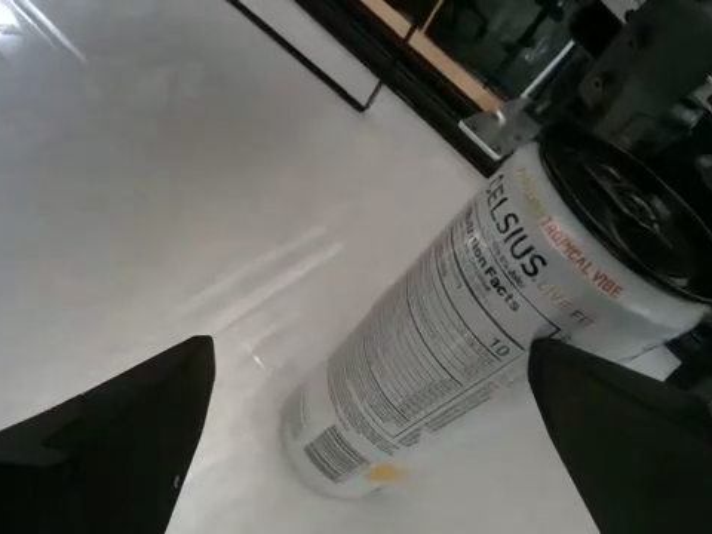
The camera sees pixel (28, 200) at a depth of 21.4 cm.
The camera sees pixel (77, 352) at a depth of 18.6 cm.
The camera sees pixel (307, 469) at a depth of 19.4 cm.
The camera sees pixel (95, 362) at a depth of 18.7 cm.
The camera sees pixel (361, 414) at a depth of 16.5 cm.
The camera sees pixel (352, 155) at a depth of 36.6 cm.
